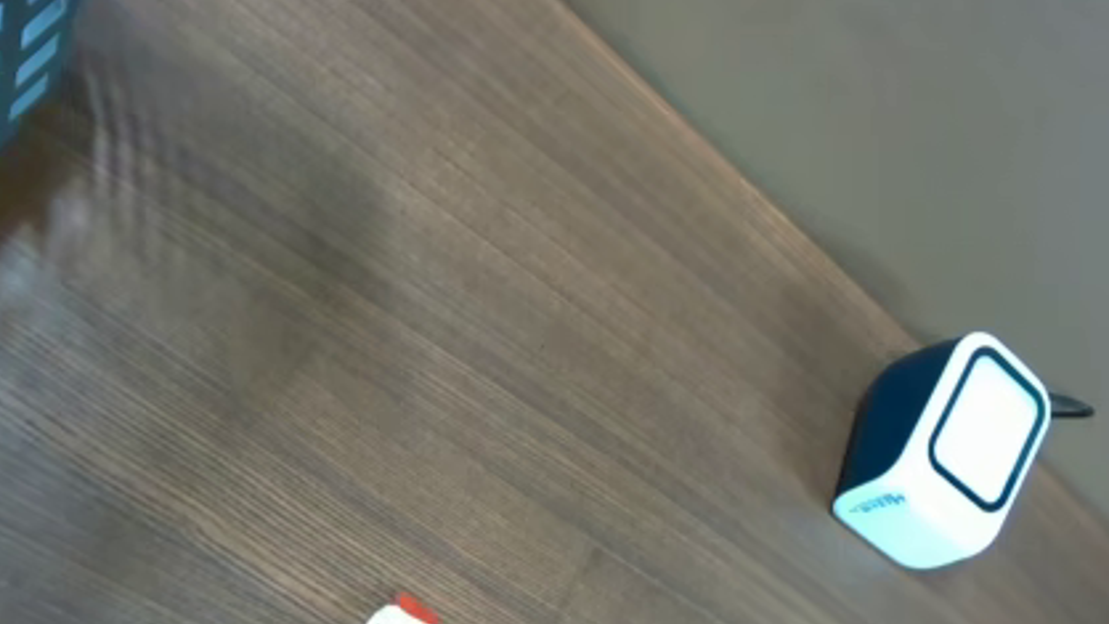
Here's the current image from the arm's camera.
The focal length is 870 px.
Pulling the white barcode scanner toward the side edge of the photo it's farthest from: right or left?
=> left
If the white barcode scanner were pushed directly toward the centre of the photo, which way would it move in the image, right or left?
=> left
